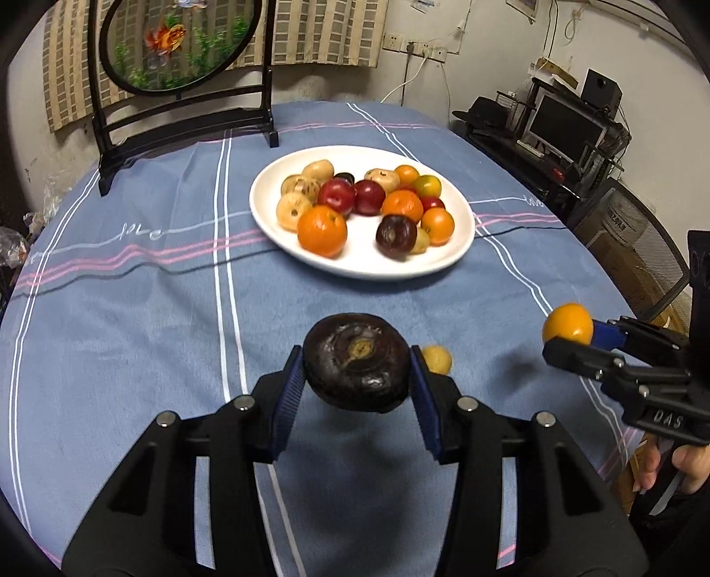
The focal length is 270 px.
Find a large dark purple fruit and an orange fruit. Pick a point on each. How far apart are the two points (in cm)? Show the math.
Large dark purple fruit: pixel (356, 357), depth ≈ 10.3 cm
Orange fruit: pixel (321, 229), depth ≈ 22.8 cm
Offset across the image ≈ 7.9 cm
Depth offset = 22.8 - 10.3 = 12.5 cm
Total distance = √(offset across the image² + depth offset²) = √(7.9² + 12.5²) = 14.8 cm
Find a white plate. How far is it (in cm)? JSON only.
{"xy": [353, 163], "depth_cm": 36.7}
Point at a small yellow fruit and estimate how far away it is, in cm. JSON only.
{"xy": [570, 321], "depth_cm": 12.4}
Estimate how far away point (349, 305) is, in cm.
23.2
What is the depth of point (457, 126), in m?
1.233
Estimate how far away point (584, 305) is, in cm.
26.0
